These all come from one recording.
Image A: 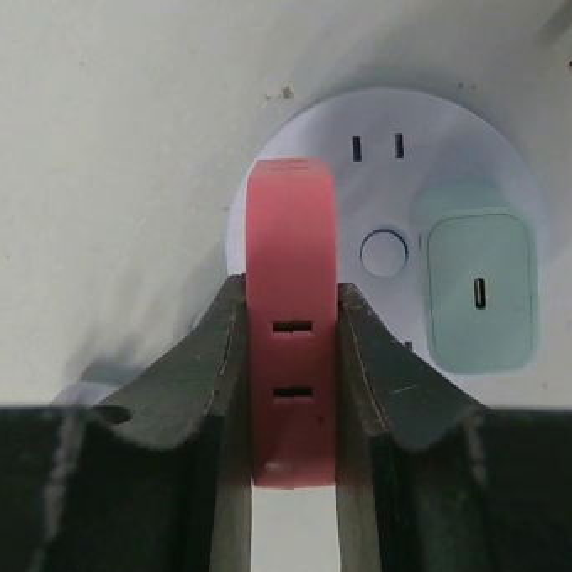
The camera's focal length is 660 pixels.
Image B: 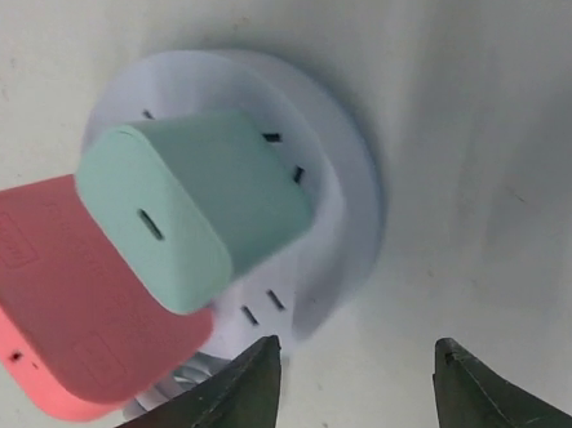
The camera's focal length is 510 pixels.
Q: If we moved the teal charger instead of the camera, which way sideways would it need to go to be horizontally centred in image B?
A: Right
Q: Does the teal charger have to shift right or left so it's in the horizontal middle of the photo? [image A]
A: Left
